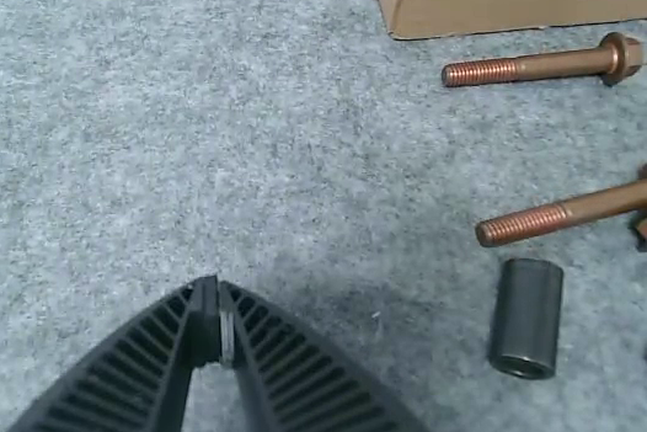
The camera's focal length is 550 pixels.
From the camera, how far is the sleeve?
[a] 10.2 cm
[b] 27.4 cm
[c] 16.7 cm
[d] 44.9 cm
c
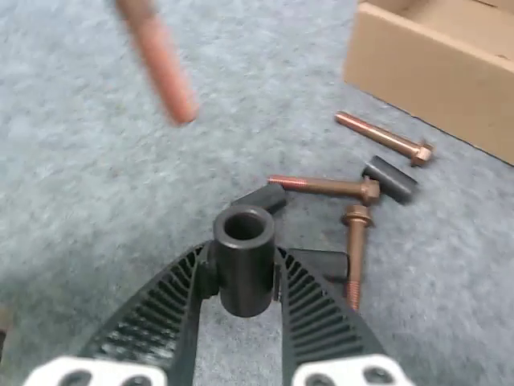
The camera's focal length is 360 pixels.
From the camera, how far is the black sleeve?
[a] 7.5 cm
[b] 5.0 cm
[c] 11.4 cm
c
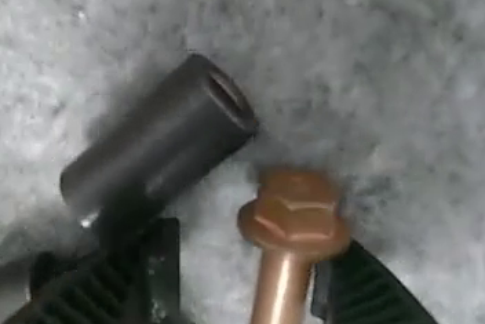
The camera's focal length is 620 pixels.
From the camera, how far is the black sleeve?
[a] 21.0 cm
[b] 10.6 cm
b
